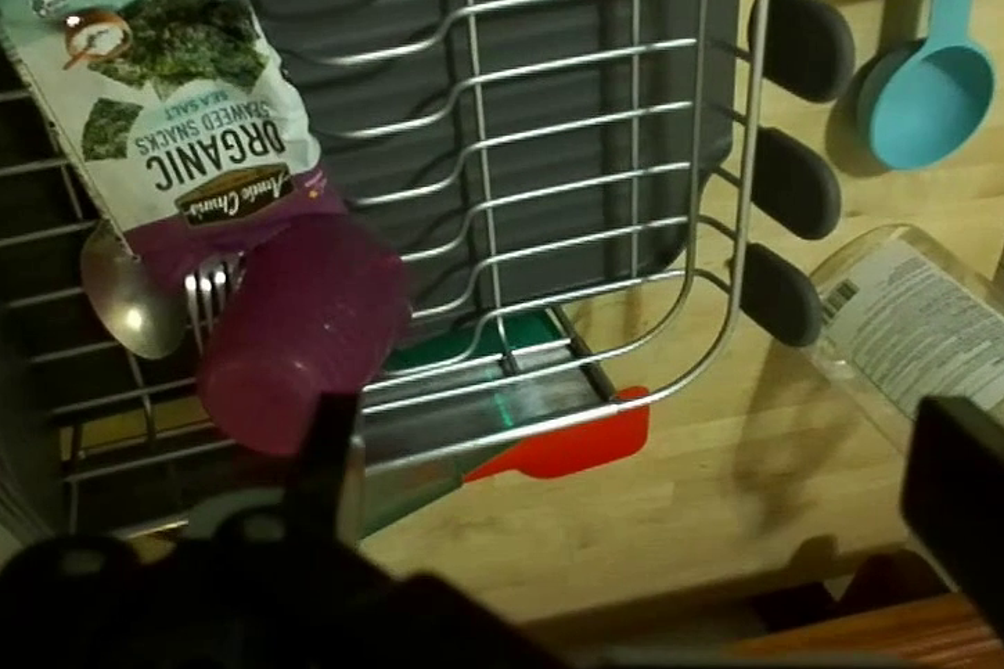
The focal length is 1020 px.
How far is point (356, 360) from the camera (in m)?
0.400
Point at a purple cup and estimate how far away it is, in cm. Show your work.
Location: (312, 324)
Opposite edges: (216, 425), (375, 238)
Size in pixels = √((375 - 216)² + (425 - 238)²) = 245 px
Real size ≈ 10.0 cm
Depth = focal length × real size / size in pixels = 1020 × 10.0 / 245 = 41.6 cm
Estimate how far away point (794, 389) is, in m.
0.663
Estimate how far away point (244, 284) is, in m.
0.410
